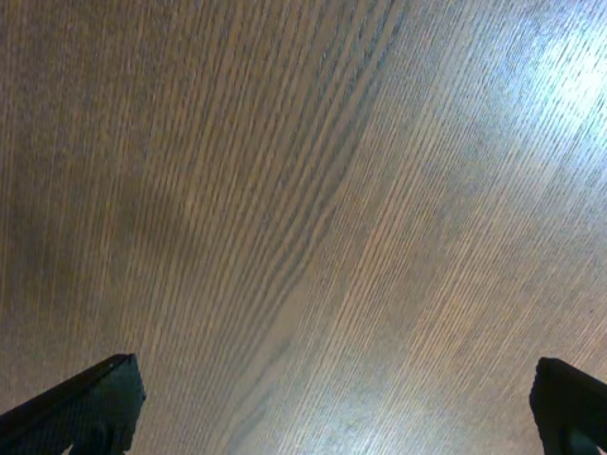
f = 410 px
### What's the distance from my viewpoint to the spot at <514, 62>? Use cm.
It's 16.9 centimeters away.

### How far off is the spot at <229, 302> from whoever took this picture? Use cm.
It's 20.6 centimeters away.

### Which has more distance from the camera: the spot at <182, 417> or the spot at <355, 139>?
I think the spot at <182, 417>.

### Distance of the spot at <367, 23> from the lens? Use cm.
About 16.0 centimeters.

### Judge whether the spot at <490, 204> lies more than 9.2 centimeters away from the camera. Reply YES or NO.
YES

### What distance separates the spot at <278, 300> from the camera? Use cm.
That's 20.7 centimeters.

